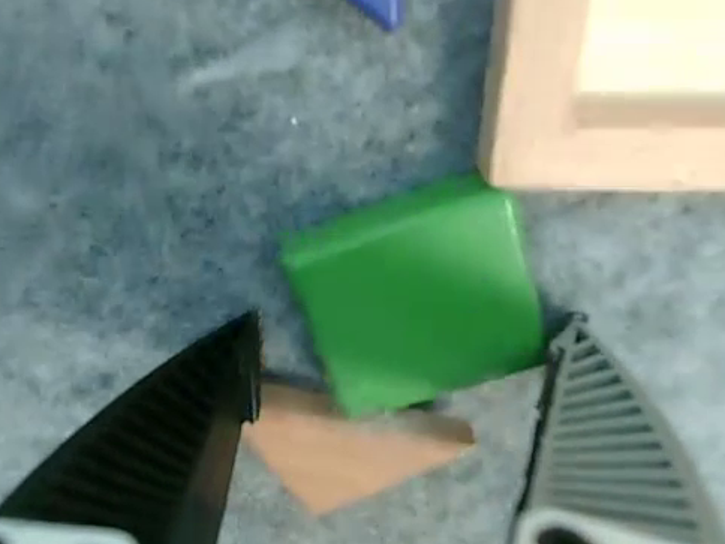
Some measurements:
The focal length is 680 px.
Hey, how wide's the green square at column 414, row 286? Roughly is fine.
4 cm.

